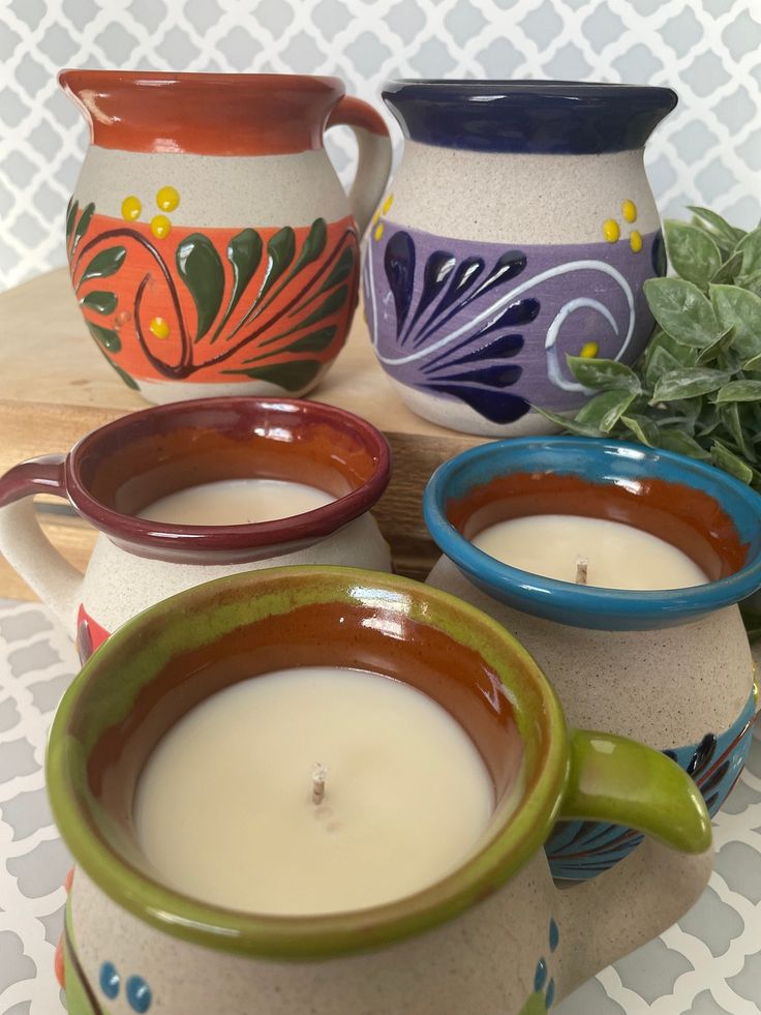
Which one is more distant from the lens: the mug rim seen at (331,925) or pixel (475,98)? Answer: Of the mug rim seen at (331,925) and pixel (475,98), the more remote from the camera is pixel (475,98).
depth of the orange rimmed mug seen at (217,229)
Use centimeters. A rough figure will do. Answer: The camera sees the orange rimmed mug seen at (217,229) at a depth of 41 centimeters.
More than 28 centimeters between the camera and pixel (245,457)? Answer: Yes.
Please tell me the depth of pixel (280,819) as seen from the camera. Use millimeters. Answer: Pixel (280,819) is at a depth of 266 millimeters.
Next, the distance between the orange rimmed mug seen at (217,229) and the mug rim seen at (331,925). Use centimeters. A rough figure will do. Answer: Measured point to point, the orange rimmed mug seen at (217,229) and the mug rim seen at (331,925) are 25 centimeters apart.
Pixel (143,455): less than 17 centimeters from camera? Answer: No.
